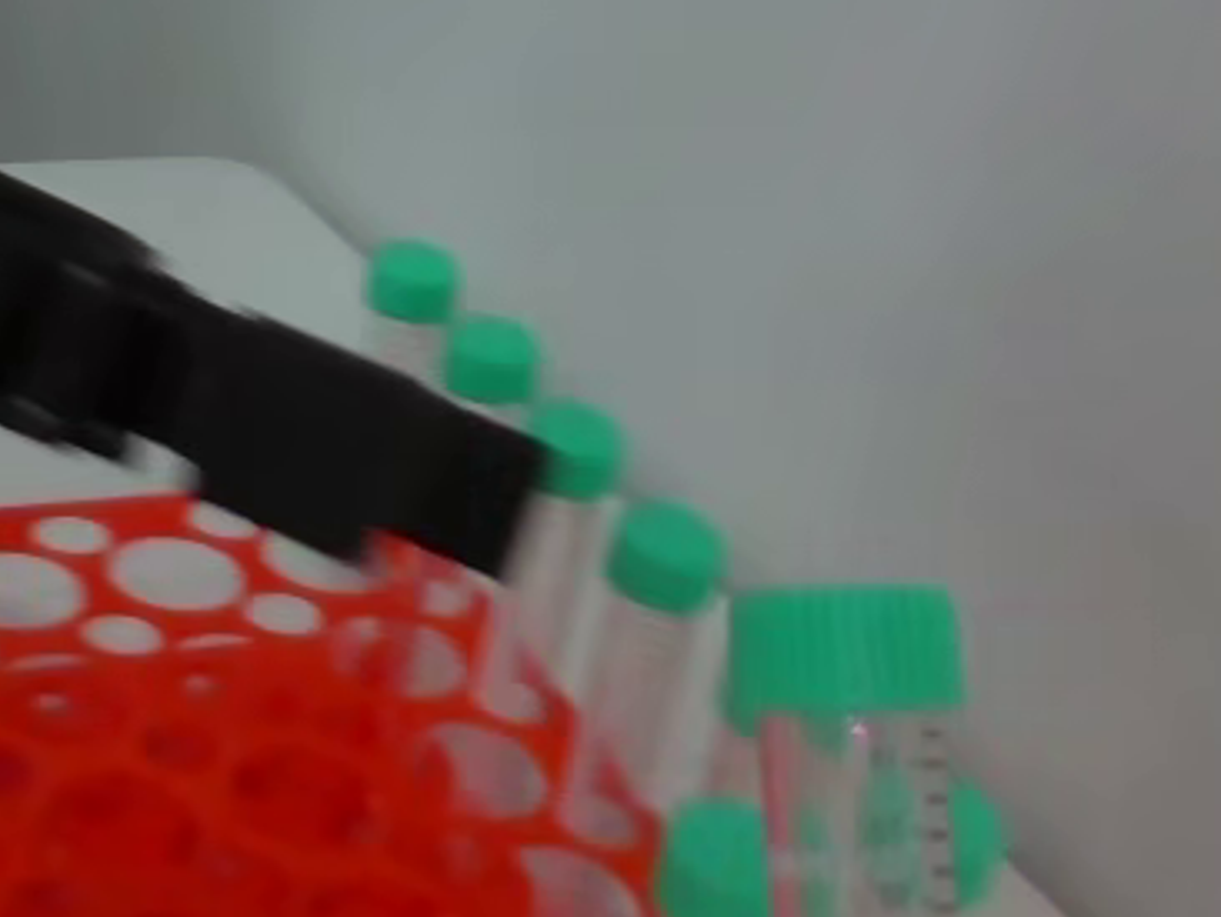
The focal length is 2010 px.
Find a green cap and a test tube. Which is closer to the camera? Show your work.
Green cap: at (712, 871), depth ≈ 28.4 cm
Test tube: at (668, 555), depth ≈ 35.6 cm
Comparison: 28.4 < 35.6
Closer to the camera: green cap
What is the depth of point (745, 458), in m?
0.572
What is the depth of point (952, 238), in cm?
49.4
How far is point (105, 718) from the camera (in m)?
0.402
